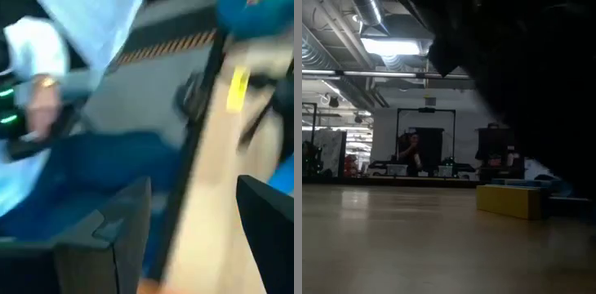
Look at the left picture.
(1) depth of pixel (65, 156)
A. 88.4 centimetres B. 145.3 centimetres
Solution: A
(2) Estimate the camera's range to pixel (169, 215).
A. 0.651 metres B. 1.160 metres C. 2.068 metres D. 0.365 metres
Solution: D
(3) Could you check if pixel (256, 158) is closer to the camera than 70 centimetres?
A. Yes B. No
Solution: A
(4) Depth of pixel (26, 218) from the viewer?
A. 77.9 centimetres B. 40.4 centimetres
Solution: A
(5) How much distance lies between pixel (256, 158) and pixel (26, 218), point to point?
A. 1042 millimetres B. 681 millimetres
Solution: B
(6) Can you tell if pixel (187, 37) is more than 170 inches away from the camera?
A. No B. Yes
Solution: A
